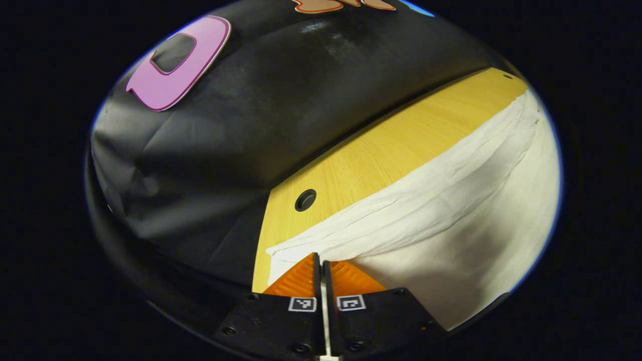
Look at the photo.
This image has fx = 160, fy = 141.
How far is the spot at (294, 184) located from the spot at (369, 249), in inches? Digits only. 10.8
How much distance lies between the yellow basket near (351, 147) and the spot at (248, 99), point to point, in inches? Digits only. no yellow basket visible
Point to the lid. no lid in view
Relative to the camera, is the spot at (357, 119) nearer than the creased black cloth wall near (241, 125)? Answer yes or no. no
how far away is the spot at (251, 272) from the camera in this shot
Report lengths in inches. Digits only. 19.9
